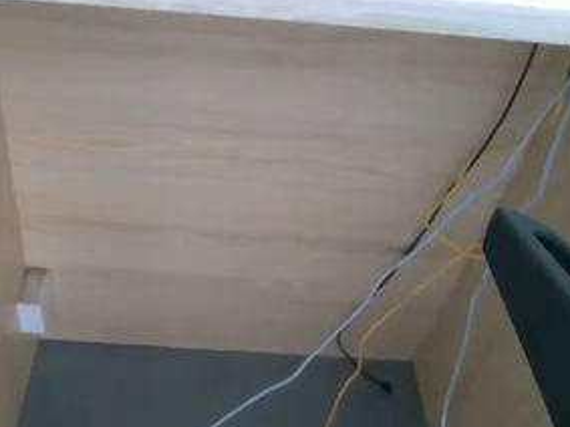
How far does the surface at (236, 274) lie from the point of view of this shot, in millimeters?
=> 1182 mm.
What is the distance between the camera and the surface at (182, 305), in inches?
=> 48 in.
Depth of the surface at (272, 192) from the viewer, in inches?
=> 42 in.
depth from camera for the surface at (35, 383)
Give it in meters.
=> 1.20 m.
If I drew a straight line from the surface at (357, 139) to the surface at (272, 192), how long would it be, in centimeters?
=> 15 cm.
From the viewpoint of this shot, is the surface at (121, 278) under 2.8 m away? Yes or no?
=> Yes.
